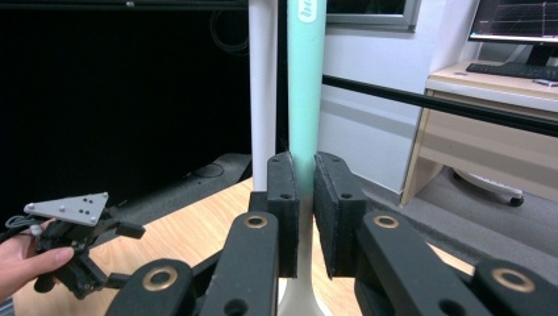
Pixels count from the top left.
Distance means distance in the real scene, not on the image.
**Question:** Let me check the distance from the point at (444, 183) to the point at (534, 260).
**Answer:** 63 cm

**Question:** how far away is the point at (444, 183) from the camera in this shot
**Answer:** 183 cm

**Question:** Guess how far the point at (73, 188) is from the lens.
**Answer:** 133 cm

**Question:** camera to the point at (337, 58) distance pls
**Answer:** 162 cm

**Question:** So how far is the point at (344, 69) from the point at (337, 58)?
**Answer:** 7 cm

**Question:** Depth-wise, the point at (126, 203) or the point at (534, 260): which comes first?
**Answer:** the point at (534, 260)

**Question:** What distance is the point at (327, 224) from the camera at?
**Answer:** 8 cm

**Question:** Taking 70 cm as the threshold, is the point at (344, 69) beyond it from the camera? Answer yes or no.
**Answer:** yes

